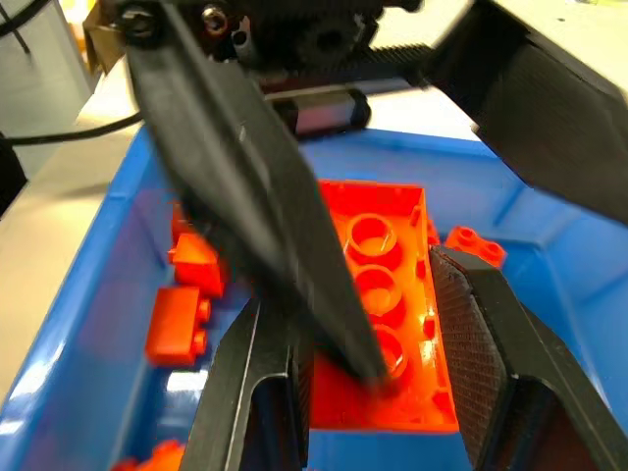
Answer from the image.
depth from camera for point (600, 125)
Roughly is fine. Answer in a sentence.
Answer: Looking through the camera, point (600, 125) is about 7 cm away.
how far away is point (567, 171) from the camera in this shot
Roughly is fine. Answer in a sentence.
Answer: In this image, the depth of point (567, 171) is roughly 8 cm.
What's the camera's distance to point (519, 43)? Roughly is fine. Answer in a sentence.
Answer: From the viewpoint of this photo, point (519, 43) is 9 cm away.
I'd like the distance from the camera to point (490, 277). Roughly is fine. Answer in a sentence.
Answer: As far as I can tell, point (490, 277) is 8 cm from the camera.
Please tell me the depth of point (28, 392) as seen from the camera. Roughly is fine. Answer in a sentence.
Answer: Point (28, 392) appears at a camera distance of 10 cm.
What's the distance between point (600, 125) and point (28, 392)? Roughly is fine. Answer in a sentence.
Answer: The distance from point (600, 125) to point (28, 392) is 15 cm.
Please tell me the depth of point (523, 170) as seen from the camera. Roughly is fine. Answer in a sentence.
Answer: The depth of point (523, 170) is 9 cm.
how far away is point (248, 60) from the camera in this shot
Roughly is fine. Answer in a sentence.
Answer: Along the camera's viewing axis, point (248, 60) is 9 cm out.
